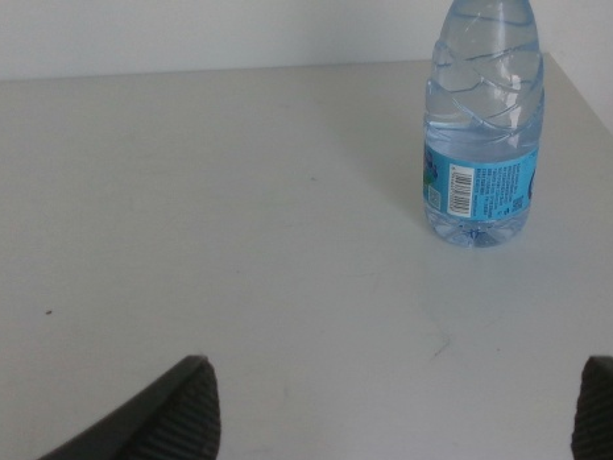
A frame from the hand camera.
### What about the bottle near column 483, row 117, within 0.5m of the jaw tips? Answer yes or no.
yes

